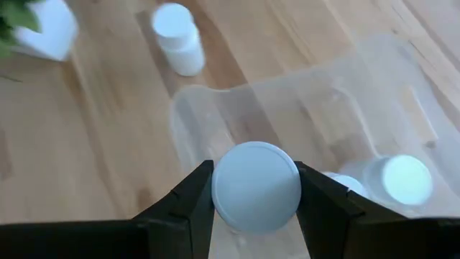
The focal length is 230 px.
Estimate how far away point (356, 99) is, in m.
0.26
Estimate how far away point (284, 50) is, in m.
0.28
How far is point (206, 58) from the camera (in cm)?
27.8
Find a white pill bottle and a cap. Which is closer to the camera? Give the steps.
White pill bottle: at (173, 24), depth ~ 20.8 cm
Cap: at (256, 178), depth ~ 9.0 cm
Compare the depths: 9.0 < 20.8
Closer: cap
